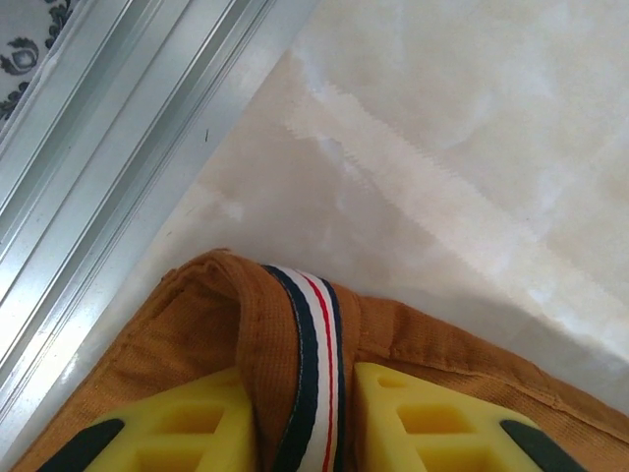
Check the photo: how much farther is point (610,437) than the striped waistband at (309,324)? 1 in.
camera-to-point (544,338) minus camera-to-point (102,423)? 2 in.
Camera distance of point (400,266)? 4 in.
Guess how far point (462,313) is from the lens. 4 in.
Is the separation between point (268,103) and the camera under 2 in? No.
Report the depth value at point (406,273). 4 in.
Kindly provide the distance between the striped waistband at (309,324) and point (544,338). 3 in.
